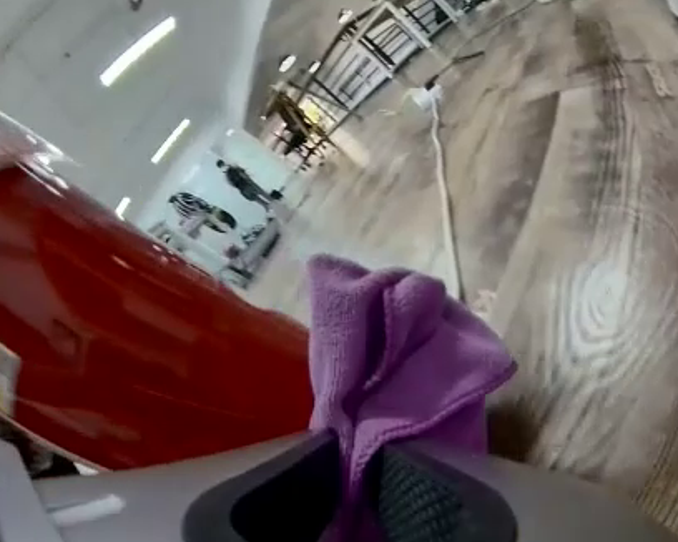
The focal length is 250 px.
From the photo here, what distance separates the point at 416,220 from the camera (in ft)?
1.155

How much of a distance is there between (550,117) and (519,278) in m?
0.252

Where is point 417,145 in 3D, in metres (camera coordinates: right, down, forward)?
(0.175, -0.293, 0.542)

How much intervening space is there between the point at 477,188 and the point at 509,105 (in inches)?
8.44

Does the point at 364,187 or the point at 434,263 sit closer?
the point at 434,263

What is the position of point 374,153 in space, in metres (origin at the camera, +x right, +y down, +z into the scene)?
(0.116, -0.400, 0.824)

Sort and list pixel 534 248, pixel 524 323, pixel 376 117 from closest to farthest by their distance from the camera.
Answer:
pixel 524 323, pixel 534 248, pixel 376 117

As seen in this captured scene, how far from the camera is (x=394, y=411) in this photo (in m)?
0.093

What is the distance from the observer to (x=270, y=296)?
2.632ft

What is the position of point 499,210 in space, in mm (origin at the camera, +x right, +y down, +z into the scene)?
(163, -67, 231)

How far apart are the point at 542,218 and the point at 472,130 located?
0.282 metres

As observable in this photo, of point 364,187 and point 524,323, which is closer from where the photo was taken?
point 524,323

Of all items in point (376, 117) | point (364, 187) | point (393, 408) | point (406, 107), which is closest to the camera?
point (393, 408)

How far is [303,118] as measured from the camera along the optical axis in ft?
11.481

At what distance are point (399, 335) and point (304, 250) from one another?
696 mm

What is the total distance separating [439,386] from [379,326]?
0.122 feet

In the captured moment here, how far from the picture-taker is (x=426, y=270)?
0.272 meters

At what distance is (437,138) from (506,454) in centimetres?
53.9

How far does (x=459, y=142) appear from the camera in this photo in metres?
0.391

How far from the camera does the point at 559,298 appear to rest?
135mm

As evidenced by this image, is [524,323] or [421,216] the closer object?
[524,323]

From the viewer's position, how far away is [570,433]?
8.4 centimetres

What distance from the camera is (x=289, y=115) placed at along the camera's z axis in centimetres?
354.7
